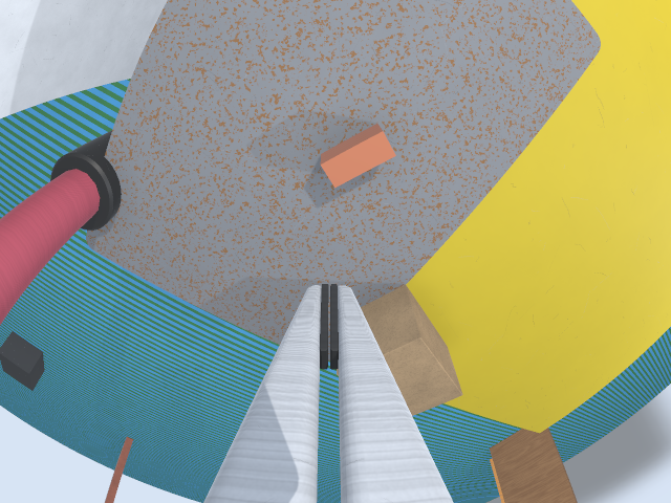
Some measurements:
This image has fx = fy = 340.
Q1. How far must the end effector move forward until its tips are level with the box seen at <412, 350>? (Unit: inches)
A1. around 5.2 inches

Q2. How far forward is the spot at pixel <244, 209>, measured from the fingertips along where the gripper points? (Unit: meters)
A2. around 0.214 meters

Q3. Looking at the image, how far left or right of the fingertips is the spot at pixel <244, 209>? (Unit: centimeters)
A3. 8.4 centimeters left

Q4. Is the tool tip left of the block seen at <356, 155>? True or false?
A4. true

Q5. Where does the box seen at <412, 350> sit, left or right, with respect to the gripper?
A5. right

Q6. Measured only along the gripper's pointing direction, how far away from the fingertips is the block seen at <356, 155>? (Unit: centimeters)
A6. around 18.4 centimeters

